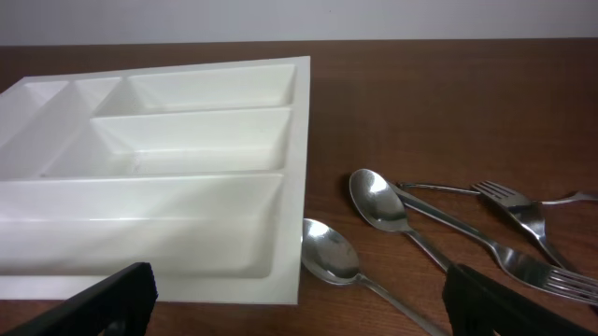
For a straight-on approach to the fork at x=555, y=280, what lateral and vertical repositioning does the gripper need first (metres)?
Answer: right: 0.192 m, down: 0.098 m
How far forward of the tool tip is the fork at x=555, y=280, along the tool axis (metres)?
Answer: about 0.098 m
